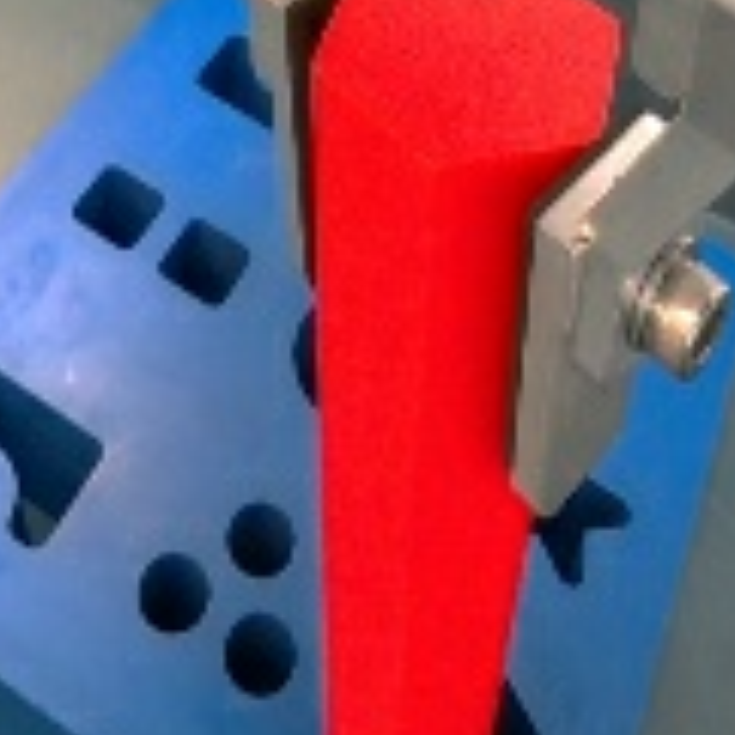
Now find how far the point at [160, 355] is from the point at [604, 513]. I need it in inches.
around 5.5 inches
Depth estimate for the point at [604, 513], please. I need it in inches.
around 11.4 inches
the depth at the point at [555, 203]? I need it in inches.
around 4.5 inches
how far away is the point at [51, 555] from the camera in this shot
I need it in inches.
around 9.8 inches
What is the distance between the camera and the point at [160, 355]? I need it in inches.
around 11.3 inches
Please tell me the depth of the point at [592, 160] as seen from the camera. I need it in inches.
around 4.6 inches
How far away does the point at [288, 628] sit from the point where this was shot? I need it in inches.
around 9.8 inches
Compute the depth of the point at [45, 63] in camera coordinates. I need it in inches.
around 16.4 inches
